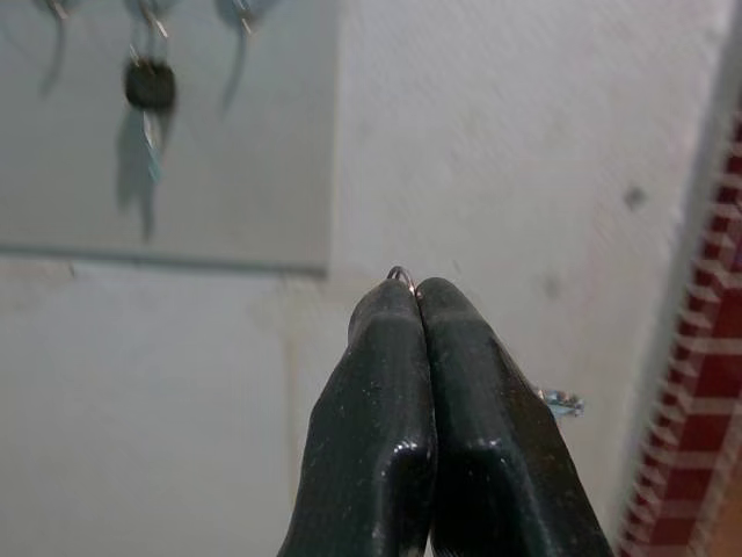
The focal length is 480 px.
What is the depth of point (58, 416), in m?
0.426
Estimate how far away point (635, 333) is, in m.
0.380
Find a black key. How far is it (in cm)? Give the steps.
Location: (151, 78)
Edge pixels: (150, 59), (150, 110)
Size in pixels = 110 - 59 = 51 px
True size ≈ 3.3 cm
Distance = focal length · true size / size in pixels = 480 · 3.3 / 51 = 31.1 cm
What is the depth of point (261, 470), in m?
0.437
